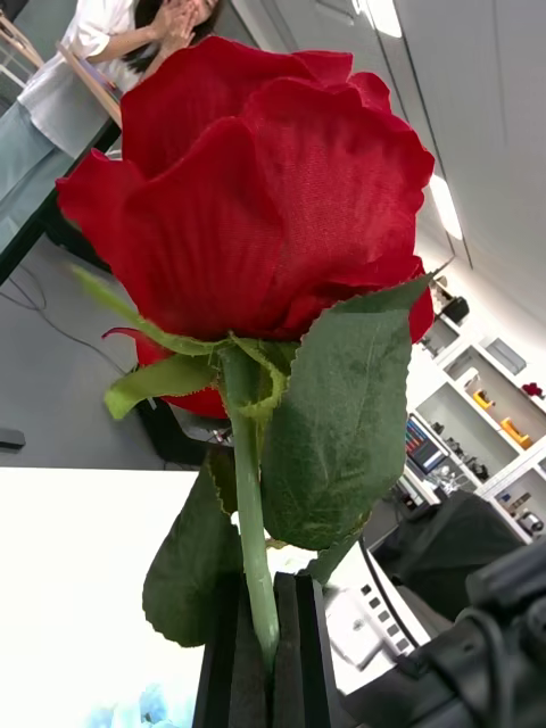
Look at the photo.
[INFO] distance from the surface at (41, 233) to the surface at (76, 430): 0.79 metres
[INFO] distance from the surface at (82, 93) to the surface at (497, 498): 5.34 metres
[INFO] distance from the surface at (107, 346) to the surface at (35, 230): 1.04 metres
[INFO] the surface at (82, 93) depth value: 1.63 metres
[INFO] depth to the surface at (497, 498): 5.01 metres
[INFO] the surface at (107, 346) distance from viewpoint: 2.59 metres
